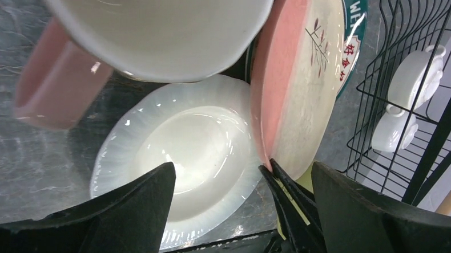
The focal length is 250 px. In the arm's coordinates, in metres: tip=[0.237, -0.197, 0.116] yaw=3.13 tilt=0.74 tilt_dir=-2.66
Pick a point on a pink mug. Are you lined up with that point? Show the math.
Pink mug: at (57, 85)
Where the gripper would land if lowered straight down: (173, 113)
Offset right in the picture ~ -0.072 m
Offset up in the picture ~ 0.067 m
Picture right, in the arm's axes = (cos(yaw), sin(yaw)) = (cos(3.13), sin(3.13)) = (-1.000, 0.012)
Picture up, in the arm's axes = (-sin(yaw), cos(yaw)) = (-0.012, -1.000)
Move = offset right * picture right + offset up * picture up = -0.072 * (-1.000, 0.012) + 0.067 * (-0.012, -1.000) = (0.071, -0.068) m
Target = tip + move = (0.237, -0.197) + (0.071, -0.068) = (0.308, -0.265) m
Length of the move = sqrt(0.071**2 + (-0.068)**2) = 0.098 m
Lined up (within 0.02 m)? 0.098 >= 0.02, so no
